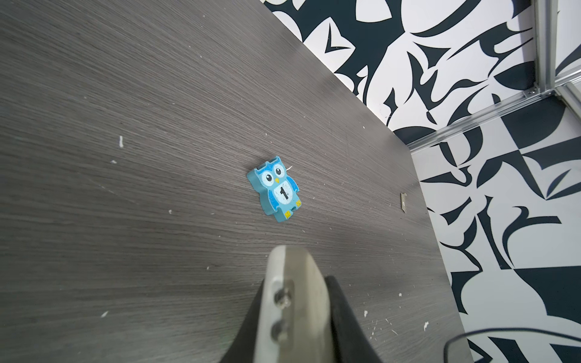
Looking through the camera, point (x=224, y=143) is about twenty-four centimetres away.
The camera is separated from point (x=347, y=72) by fifty-nine centimetres.
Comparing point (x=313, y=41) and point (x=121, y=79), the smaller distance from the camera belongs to point (x=121, y=79).
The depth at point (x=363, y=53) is fifty-five centimetres.
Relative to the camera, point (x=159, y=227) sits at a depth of seventeen centimetres.
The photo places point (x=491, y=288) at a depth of sixty-two centimetres.
